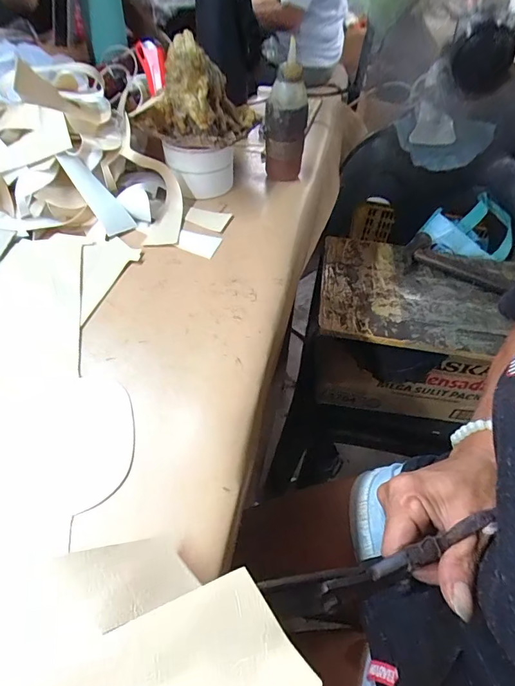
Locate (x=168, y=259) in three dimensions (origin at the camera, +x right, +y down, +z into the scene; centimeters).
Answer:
(-9.3, -8.7, 42.0)

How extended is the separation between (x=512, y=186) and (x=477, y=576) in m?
0.76

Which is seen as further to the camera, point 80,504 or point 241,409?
point 241,409

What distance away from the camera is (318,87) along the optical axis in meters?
1.72

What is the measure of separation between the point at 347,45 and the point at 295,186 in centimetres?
190.8

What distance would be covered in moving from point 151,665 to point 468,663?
21.8cm

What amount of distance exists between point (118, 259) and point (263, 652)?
0.36m

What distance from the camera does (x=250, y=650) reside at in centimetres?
16.2

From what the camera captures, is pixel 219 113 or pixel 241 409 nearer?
pixel 241 409

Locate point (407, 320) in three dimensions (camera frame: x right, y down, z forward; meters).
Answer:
(0.222, -0.034, 0.593)

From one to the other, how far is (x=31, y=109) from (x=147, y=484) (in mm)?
392

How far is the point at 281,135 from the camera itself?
0.49 metres

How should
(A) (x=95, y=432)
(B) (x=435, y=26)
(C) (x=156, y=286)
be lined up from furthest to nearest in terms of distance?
(B) (x=435, y=26) > (C) (x=156, y=286) > (A) (x=95, y=432)

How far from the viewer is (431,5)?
1.97 meters

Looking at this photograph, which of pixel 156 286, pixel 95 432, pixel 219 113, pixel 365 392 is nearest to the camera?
pixel 95 432

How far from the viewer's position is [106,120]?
44.7 centimetres

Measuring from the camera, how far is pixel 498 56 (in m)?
0.53

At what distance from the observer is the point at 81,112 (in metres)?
0.43

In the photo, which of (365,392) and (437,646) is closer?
(437,646)

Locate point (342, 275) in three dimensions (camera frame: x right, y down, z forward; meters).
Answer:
(0.141, -0.111, 0.666)

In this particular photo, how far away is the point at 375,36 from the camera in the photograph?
209.4cm

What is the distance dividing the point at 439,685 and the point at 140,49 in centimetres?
71.6

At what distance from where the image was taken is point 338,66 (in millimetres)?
1865
